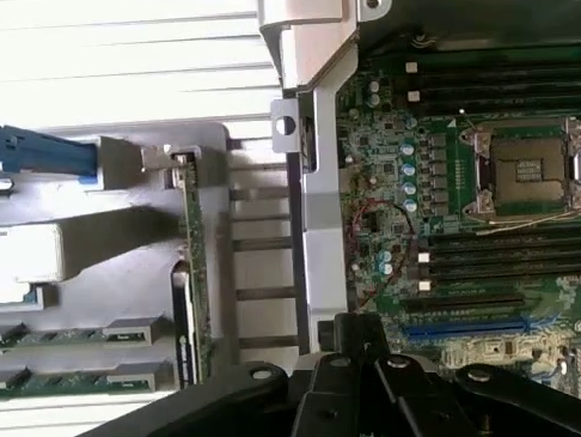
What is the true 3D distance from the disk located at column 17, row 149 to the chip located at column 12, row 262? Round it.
2 inches
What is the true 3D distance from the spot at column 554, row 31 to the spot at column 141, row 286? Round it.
14 inches
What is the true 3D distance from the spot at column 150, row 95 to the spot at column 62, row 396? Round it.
9 inches
